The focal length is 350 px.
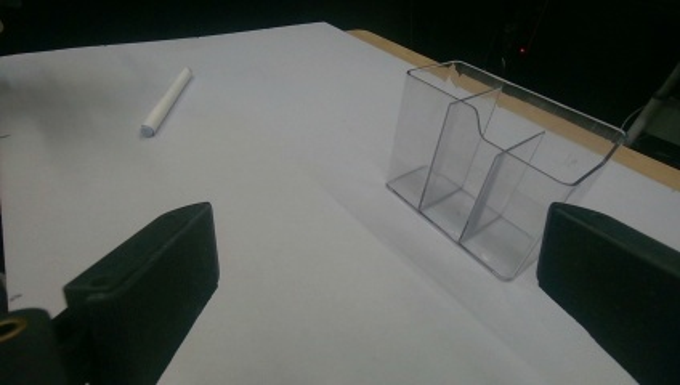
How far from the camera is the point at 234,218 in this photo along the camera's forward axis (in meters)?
0.261

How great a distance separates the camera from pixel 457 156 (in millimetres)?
232

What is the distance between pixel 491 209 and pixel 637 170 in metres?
0.298

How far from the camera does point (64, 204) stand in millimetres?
255

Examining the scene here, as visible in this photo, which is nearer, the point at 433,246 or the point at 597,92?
the point at 433,246

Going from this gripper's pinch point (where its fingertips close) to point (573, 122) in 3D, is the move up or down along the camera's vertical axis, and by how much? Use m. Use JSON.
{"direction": "up", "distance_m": 0.052}

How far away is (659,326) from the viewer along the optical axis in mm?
64

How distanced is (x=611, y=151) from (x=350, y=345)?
189mm

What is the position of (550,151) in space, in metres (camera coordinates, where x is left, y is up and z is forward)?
(-0.145, 0.028, 0.238)

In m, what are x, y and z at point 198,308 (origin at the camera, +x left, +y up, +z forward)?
(0.032, -0.026, 0.079)

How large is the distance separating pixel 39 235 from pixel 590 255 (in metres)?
0.301

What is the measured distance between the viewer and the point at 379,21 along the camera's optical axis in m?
1.360

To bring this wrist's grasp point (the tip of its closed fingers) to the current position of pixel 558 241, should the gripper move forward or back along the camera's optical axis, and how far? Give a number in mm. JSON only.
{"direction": "back", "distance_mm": 28}

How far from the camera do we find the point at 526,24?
182.2 cm

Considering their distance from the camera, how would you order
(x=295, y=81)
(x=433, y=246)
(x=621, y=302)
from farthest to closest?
1. (x=295, y=81)
2. (x=433, y=246)
3. (x=621, y=302)

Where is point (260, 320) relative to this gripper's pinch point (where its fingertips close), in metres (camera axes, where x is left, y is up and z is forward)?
(0.054, -0.067, 0.088)

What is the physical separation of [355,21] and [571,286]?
133.3 centimetres

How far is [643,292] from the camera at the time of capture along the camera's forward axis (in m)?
0.066

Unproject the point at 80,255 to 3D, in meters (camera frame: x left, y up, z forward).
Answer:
(0.166, -0.041, 0.223)

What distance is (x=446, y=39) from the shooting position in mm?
1577

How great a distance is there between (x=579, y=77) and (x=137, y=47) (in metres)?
1.847

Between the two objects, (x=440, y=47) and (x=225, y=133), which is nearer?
(x=225, y=133)

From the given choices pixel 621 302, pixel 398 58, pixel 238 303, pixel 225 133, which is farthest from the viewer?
pixel 398 58

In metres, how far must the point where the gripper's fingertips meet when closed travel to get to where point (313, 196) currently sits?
0.179

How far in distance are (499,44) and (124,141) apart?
1.833 m

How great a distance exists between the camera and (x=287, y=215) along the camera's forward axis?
0.880ft

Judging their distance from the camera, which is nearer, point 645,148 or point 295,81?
point 295,81
